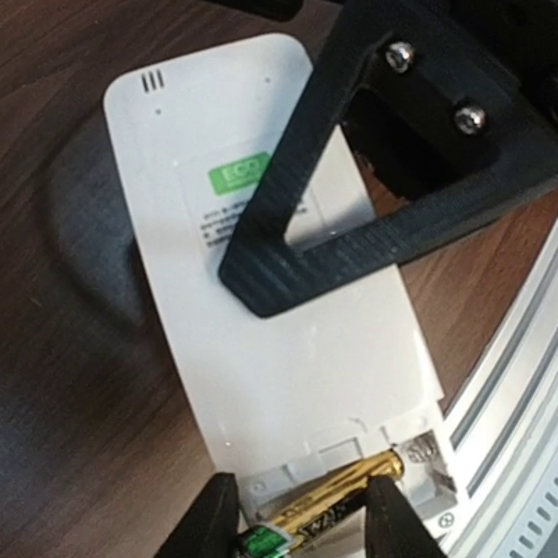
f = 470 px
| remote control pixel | [299, 363] |
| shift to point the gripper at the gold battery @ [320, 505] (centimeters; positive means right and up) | (0.4, -0.1) |
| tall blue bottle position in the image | Can't see any tall blue bottle |
